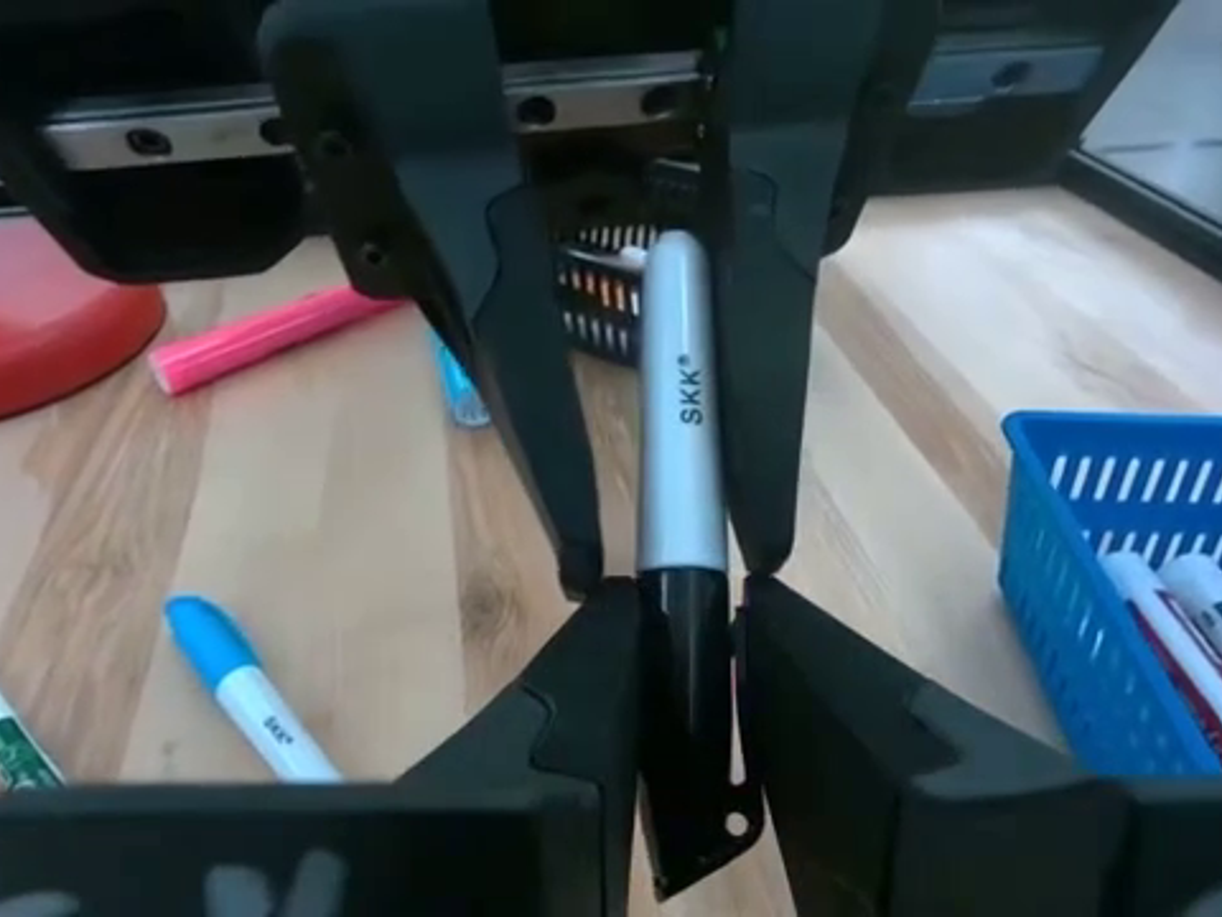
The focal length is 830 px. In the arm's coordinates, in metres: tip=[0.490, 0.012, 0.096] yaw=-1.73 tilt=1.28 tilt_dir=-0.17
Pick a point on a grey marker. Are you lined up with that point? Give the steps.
Grey marker: at (678, 408)
Where the gripper would land if lowered straight down: (692, 605)
Offset right in the picture ≈ -0.003 m
Offset up in the picture ≈ 0.017 m
Picture right, in the arm's axes = (cos(yaw), sin(yaw)) = (cos(-1.73), sin(-1.73)) = (-0.159, -0.987)
Picture up, in the arm's axes = (-sin(yaw), cos(yaw)) = (0.987, -0.159)
Move = offset right × picture right + offset up × picture up = -0.003 × (-0.159, -0.987) + 0.017 × (0.987, -0.159) = (0.017, 0.000) m
New position = tip + move = (0.490, 0.012) + (0.017, 0.000) = (0.507, 0.012) m
Length of the move = √(0.017² + 0.000²) = 0.017 m
Lined up (within 0.02 m)? 0.017 < 0.02, so yes
